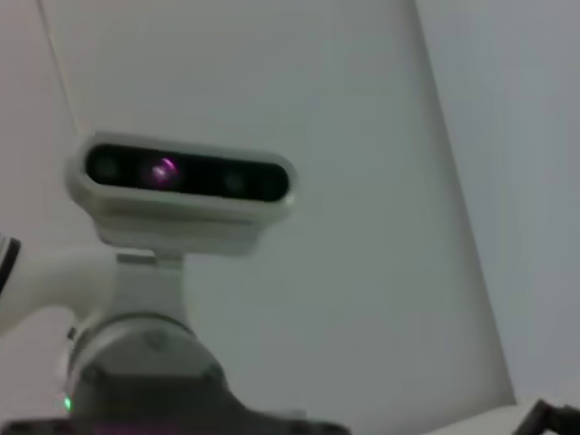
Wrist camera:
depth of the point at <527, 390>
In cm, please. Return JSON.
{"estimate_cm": 86.4}

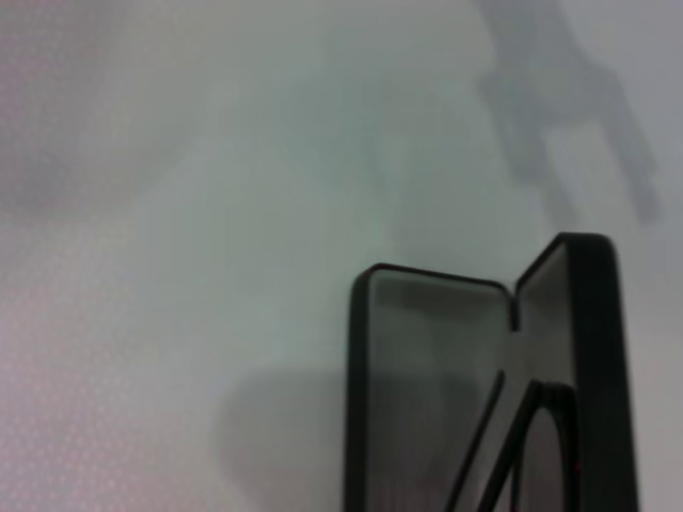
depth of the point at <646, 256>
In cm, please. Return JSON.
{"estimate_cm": 30.0}

